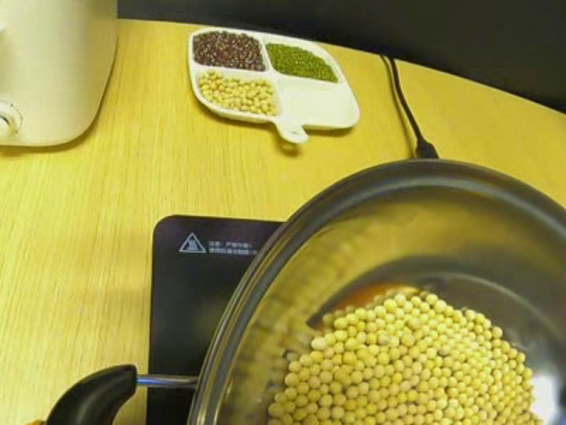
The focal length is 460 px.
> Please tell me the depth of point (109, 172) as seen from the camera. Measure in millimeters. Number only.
304
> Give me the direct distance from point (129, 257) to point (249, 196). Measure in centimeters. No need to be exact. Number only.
10
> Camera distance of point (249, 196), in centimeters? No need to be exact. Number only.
33
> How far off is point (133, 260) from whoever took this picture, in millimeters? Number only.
263
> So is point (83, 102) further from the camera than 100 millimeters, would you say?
Yep
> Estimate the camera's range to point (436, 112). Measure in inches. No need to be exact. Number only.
20
